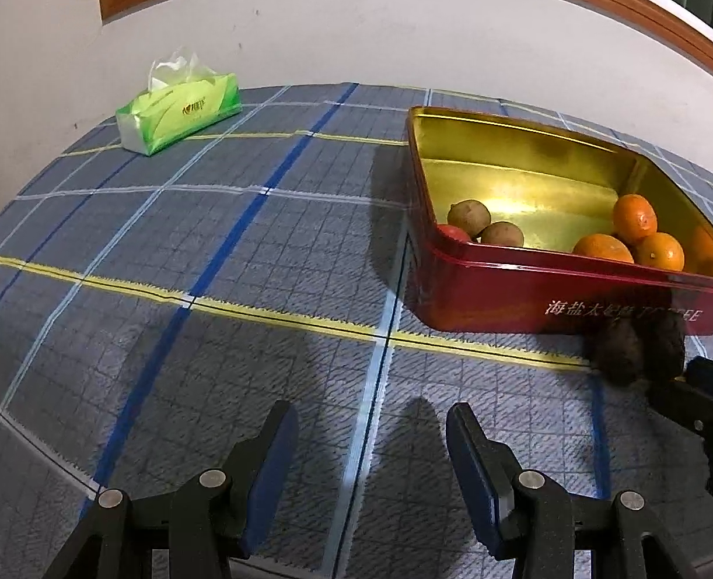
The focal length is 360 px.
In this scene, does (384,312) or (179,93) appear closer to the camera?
(384,312)

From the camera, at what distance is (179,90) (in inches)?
12.44

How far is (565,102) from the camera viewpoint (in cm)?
53.4

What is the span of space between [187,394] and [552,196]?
0.290 metres

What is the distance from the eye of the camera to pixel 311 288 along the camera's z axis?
0.603 ft

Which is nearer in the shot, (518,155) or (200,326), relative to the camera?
(200,326)

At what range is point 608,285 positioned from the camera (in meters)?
0.134

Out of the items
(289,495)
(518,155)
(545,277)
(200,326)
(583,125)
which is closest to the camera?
(289,495)

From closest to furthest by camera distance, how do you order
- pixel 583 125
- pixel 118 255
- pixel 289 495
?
pixel 289 495 → pixel 118 255 → pixel 583 125

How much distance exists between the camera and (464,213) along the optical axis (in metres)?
0.195

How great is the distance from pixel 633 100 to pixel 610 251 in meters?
0.639

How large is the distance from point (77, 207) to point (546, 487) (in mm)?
395

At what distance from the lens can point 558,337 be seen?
0.527 feet

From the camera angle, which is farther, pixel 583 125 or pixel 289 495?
pixel 583 125

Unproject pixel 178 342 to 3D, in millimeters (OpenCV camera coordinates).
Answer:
(-88, 25, 160)

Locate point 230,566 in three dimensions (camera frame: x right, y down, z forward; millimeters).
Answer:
(-46, 96, 92)

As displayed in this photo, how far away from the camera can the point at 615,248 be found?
16.2cm

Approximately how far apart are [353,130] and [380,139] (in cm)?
3.5

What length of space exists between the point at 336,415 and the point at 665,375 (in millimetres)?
162

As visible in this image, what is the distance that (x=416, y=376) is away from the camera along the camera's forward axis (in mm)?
147

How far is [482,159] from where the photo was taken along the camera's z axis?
0.275 meters

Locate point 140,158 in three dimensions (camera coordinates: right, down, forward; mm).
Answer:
(-237, -148, 325)

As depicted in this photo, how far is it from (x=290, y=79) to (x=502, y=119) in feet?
1.616
